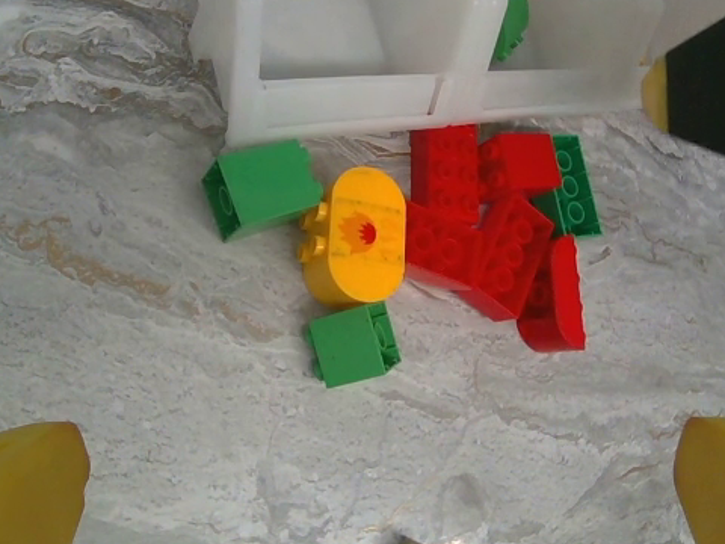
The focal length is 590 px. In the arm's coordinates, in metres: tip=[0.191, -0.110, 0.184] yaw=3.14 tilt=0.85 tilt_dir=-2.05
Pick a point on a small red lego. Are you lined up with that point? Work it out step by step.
Small red lego: at (552, 321)
Spot straight below the gripper: (181, 424)
Error right in the image ≈ 0.184 m
Error up in the image ≈ 0.051 m
Image right, in the arm's axes = (cos(yaw), sin(yaw)) = (cos(3.14), sin(3.14)) = (-1.000, 0.002)
Image up, in the arm's axes = (-sin(yaw), cos(yaw)) = (-0.002, -1.000)
Move = error right × image right + error up × image up = 0.184 × (-1.000, 0.002) + 0.051 × (-0.002, -1.000) = (-0.184, -0.051) m
New position = tip + move = (0.191, -0.110) + (-0.184, -0.051) = (0.007, -0.161) m
Length of the move = √((-0.184)² + (-0.051)²) = 0.191 m
Lined up (within 0.02 m)? 0.191 ≥ 0.02, so no
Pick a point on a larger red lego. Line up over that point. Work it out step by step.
Larger red lego: at (515, 230)
Spot straight below the gripper: (181, 424)
Error right in the image ≈ 0.165 m
Error up in the image ≈ 0.099 m
Image right, in the arm's axes = (cos(yaw), sin(yaw)) = (cos(3.14), sin(3.14)) = (-1.000, 0.002)
Image up, in the arm's axes = (-sin(yaw), cos(yaw)) = (-0.002, -1.000)
Move = error right × image right + error up × image up = 0.165 × (-1.000, 0.002) + 0.099 × (-0.002, -1.000) = (-0.165, -0.099) m
New position = tip + move = (0.191, -0.110) + (-0.165, -0.099) = (0.026, -0.209) m
Length of the move = √((-0.165)² + (-0.099)²) = 0.192 m
Already lined up (within 0.02 m)? 0.192 ≥ 0.02, so no
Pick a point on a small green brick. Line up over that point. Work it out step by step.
Small green brick: at (568, 207)
Spot straight below the gripper: (181, 424)
Error right in the image ≈ 0.202 m
Error up in the image ≈ 0.116 m
Image right, in the arm's axes = (cos(yaw), sin(yaw)) = (cos(3.14), sin(3.14)) = (-1.000, 0.002)
Image up, in the arm's axes = (-sin(yaw), cos(yaw)) = (-0.002, -1.000)
Move = error right × image right + error up × image up = 0.202 × (-1.000, 0.002) + 0.116 × (-0.002, -1.000) = (-0.202, -0.116) m
New position = tip + move = (0.191, -0.110) + (-0.202, -0.116) = (-0.011, -0.226) m
Length of the move = √((-0.202)² + (-0.116)²) = 0.233 m
Already lined up (within 0.02 m)? 0.233 ≥ 0.02, so no
